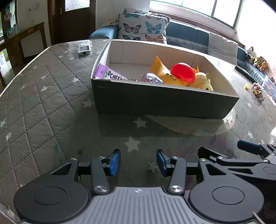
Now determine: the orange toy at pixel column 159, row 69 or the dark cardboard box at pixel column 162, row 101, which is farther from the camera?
orange toy
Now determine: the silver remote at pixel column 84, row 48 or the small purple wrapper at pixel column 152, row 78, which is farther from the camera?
silver remote
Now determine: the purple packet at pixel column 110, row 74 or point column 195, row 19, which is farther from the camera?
point column 195, row 19
